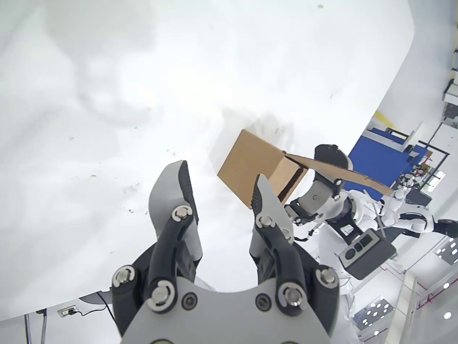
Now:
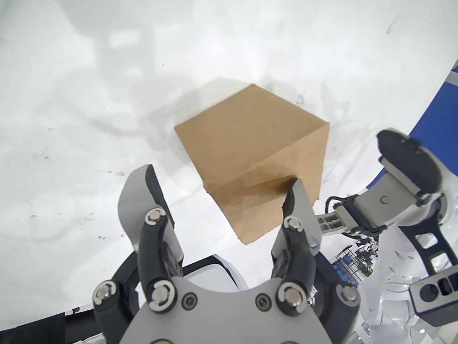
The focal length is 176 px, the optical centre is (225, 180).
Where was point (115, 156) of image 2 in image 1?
[177, 139]
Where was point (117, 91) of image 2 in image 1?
[197, 97]
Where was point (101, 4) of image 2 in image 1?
[211, 50]
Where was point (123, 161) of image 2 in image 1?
[179, 144]
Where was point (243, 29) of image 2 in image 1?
[265, 82]
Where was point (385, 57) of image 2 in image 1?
[328, 112]
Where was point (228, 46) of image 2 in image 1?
[256, 89]
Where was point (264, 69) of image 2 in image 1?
[269, 106]
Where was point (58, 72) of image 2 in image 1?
[174, 76]
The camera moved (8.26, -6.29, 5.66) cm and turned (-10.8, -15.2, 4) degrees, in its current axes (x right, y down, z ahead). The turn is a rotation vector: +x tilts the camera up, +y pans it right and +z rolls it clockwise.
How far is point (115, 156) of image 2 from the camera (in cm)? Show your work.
Match in image 1: (177, 139)
Lens distortion: small
Without the rotation = (177, 139) rotated by (10.8, 15.2, -4) degrees = (220, 106)
Disparity in x = 220 − 115 = 105 px
Pixels from centre = 220 − 225 = -5 px
Depth = (focal length × move right − pixels from centre × move ahead) ÷ disparity = (176 × 8.26 − (-5) × 5.66) ÷ 105 = (1453.76 − (-28.3)) ÷ 105 = 1482.06 ÷ 105 = 14.1 cm
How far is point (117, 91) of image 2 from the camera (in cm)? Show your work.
Match in image 1: (197, 97)
Lens distortion: small
Without the rotation = (197, 97) rotated by (10.8, 15.2, -4) degrees = (236, 54)
Disparity in x = 236 − 117 = 119 px
Pixels from centre = 236 − 225 = 11 px
Depth = (focal length × move right − pixels from centre × move ahead) ÷ disparity = (176 × 8.26 − 11 × 5.66) ÷ 119 = (1453.76 − 62.26) ÷ 119 = 1391.5 ÷ 119 = 11.7 cm
